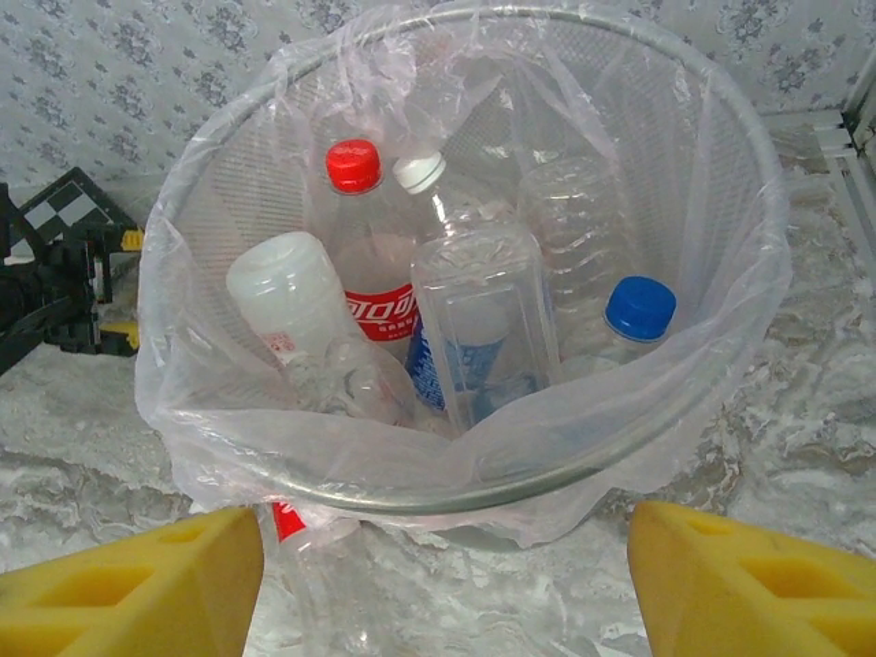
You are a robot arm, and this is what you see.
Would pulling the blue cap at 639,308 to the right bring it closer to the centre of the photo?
no
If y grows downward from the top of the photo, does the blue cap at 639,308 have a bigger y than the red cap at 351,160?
yes
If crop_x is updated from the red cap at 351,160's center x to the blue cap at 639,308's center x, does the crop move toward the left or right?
right
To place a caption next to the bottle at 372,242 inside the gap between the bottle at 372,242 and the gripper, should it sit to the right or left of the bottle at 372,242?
right
